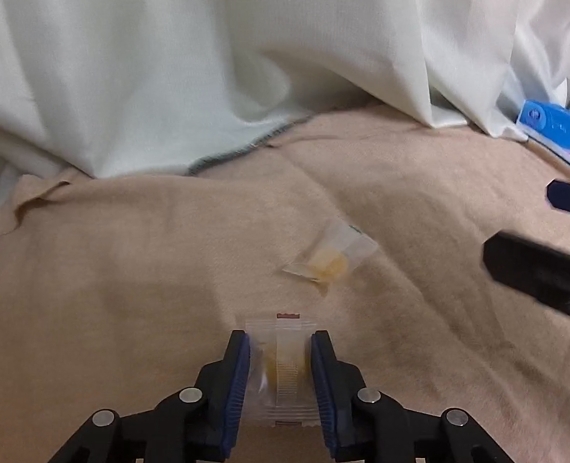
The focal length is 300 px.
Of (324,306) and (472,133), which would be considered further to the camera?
(472,133)

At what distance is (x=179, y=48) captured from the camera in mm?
201

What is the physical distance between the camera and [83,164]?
201 mm

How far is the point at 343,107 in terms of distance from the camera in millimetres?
281

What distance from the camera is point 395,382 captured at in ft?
0.373

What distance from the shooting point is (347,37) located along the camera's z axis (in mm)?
183

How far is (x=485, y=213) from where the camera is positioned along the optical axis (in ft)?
0.638

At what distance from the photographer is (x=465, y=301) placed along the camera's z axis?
141 millimetres

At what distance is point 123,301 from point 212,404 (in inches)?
3.81

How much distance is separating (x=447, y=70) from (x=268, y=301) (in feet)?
1.020

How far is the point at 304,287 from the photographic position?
0.150m

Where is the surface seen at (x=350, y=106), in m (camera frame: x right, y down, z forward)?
(0.067, -0.131, 0.284)

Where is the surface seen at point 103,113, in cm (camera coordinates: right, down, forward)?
(-14.5, -9.9, 19.4)

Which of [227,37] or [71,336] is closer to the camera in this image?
[71,336]

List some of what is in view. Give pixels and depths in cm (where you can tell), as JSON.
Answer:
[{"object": "tan blanket", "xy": [130, 310], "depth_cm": 13.7}, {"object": "clear snack packet", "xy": [282, 368]}]

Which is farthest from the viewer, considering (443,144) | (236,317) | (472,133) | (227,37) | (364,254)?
(472,133)

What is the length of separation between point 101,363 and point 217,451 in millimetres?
93

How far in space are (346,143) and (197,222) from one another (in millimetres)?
146
